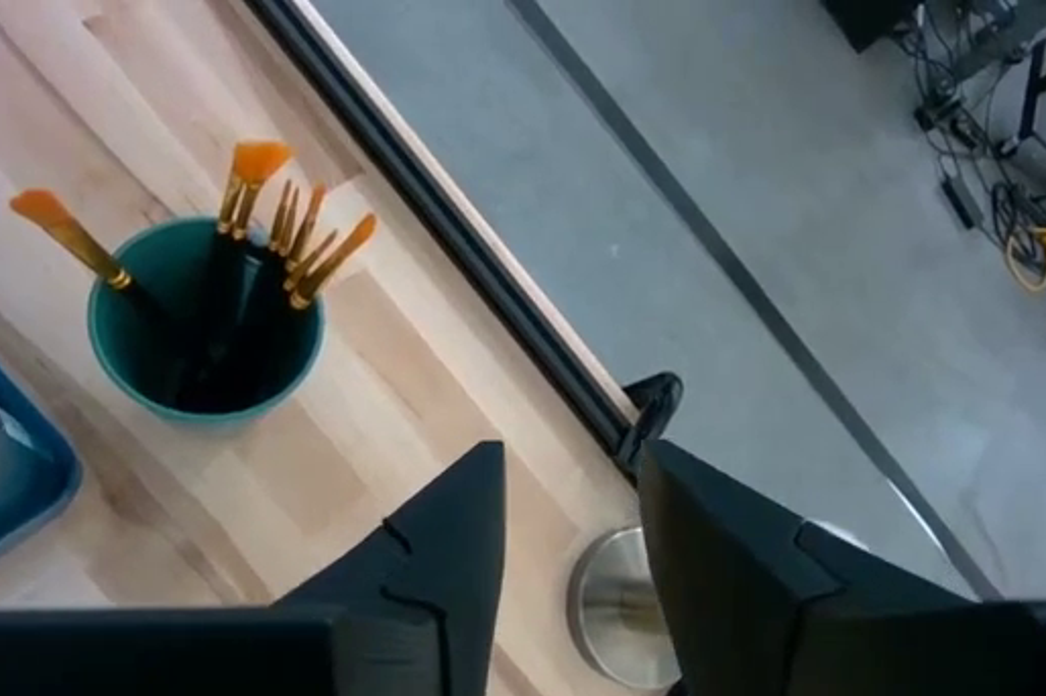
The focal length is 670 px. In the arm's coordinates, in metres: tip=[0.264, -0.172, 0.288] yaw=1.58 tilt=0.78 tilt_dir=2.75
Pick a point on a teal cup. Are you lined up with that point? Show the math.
Teal cup: at (163, 255)
Where the gripper would land, going straight down: (349, 561)
Error right in the image ~ -0.101 m
Error up in the image ~ 0.114 m
Image right, in the arm's axes = (cos(yaw), sin(yaw)) = (cos(1.58), sin(1.58)) = (-0.009, 1.000)
Image up, in the arm's axes = (-sin(yaw), cos(yaw)) = (-1.000, -0.009)
Move = error right * image right + error up * image up = -0.101 * (-0.009, 1.000) + 0.114 * (-1.000, -0.009) = (-0.113, -0.102) m
New position = tip + move = (0.264, -0.172) + (-0.113, -0.102) = (0.151, -0.274) m
Distance to move = sqrt((-0.113)**2 + (-0.102)**2) = 0.152 m
Lined up (within 0.02 m)? 0.152 >= 0.02, so no
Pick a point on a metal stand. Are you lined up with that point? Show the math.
Metal stand: at (615, 613)
Where the gripper would land, going straight down: (349, 561)
Error right in the image ~ 0.164 m
Error up in the image ~ -0.028 m
Image right, in the arm's axes = (cos(yaw), sin(yaw)) = (cos(1.58), sin(1.58)) = (-0.009, 1.000)
Image up, in the arm's axes = (-sin(yaw), cos(yaw)) = (-1.000, -0.009)
Move = error right * image right + error up * image up = 0.164 * (-0.009, 1.000) + (-0.028) * (-1.000, -0.009) = (0.027, 0.164) m
New position = tip + move = (0.264, -0.172) + (0.027, 0.164) = (0.291, -0.008) m
Distance to move = sqrt(0.027**2 + 0.164**2) = 0.166 m
Lined up (within 0.02 m)? 0.166 >= 0.02, so no
